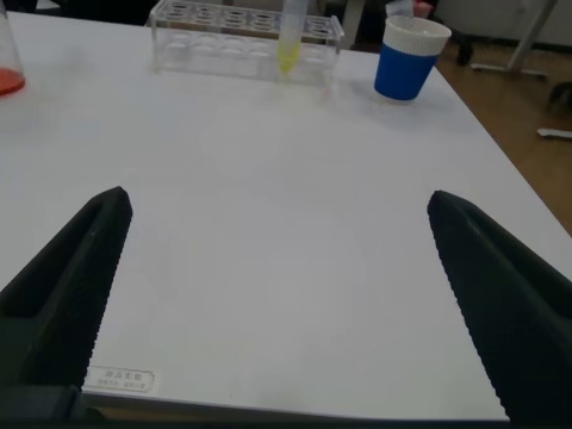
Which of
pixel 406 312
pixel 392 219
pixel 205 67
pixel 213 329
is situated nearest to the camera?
pixel 213 329

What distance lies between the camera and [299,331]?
0.252m

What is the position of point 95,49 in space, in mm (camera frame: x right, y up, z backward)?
(-271, 236, -528)

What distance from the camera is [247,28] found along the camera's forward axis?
504mm

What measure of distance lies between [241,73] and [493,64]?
3.041m

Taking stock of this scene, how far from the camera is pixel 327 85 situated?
53.0cm

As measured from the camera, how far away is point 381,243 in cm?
32.5

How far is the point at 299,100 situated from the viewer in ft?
1.615

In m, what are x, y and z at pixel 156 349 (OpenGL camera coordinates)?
(-0.078, -0.082, -0.226)

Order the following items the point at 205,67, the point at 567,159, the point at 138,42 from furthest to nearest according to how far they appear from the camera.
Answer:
the point at 567,159
the point at 138,42
the point at 205,67

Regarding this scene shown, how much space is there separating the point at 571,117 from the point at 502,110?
426 mm

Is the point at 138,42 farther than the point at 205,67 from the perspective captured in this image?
Yes

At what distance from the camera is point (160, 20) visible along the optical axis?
463mm

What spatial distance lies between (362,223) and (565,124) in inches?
101.47

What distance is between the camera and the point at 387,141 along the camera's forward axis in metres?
0.447

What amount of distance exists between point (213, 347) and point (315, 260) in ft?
0.343

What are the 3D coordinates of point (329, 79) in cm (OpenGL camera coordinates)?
(5.7, 18.1, -52.6)

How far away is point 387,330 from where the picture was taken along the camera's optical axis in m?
0.265

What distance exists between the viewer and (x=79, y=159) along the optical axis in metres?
0.346

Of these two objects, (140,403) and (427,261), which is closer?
(140,403)

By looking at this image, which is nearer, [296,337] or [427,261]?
[296,337]

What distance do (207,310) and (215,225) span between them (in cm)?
7.9

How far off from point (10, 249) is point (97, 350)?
11.1cm
